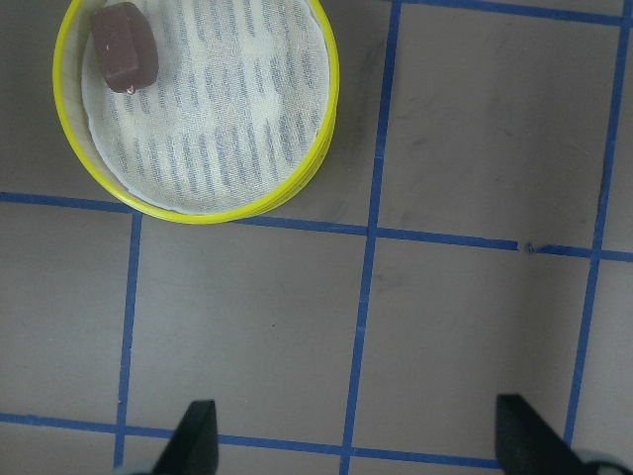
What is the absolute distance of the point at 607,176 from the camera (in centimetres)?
47.5

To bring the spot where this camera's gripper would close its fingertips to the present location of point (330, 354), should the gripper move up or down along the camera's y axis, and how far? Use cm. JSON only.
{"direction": "down", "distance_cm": 6.8}

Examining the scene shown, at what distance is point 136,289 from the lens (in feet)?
1.576

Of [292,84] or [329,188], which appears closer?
[292,84]

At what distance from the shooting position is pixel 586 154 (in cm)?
47.4

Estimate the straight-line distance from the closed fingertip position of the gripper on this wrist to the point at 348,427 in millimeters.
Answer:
365

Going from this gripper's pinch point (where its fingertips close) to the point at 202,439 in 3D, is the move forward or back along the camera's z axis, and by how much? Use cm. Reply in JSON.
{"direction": "back", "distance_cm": 3.3}

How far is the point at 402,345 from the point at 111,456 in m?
0.337

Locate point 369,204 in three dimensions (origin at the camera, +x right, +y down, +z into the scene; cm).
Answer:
(4.9, -3.1, 47.6)

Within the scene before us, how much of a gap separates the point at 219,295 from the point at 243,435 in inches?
6.12

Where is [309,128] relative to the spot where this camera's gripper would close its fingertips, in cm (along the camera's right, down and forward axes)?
(-2.2, -14.9, 22.3)

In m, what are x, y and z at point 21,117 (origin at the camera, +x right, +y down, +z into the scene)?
(-0.309, -0.120, 0.466)

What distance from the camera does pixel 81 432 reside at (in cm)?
49.1

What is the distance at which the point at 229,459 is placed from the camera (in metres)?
0.495

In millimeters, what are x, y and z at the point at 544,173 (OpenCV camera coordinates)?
(231, -63, 475)

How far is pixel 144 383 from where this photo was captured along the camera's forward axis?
488 millimetres

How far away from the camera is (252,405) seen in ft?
1.609

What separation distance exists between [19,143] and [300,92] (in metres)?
0.307

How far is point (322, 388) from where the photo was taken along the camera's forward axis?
490 mm

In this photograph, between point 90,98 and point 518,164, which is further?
point 518,164

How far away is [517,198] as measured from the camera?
477mm

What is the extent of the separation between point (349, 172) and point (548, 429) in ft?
1.223

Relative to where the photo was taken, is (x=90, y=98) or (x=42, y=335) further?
(x=42, y=335)

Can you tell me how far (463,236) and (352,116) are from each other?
0.557 ft

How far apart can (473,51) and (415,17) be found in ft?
0.224
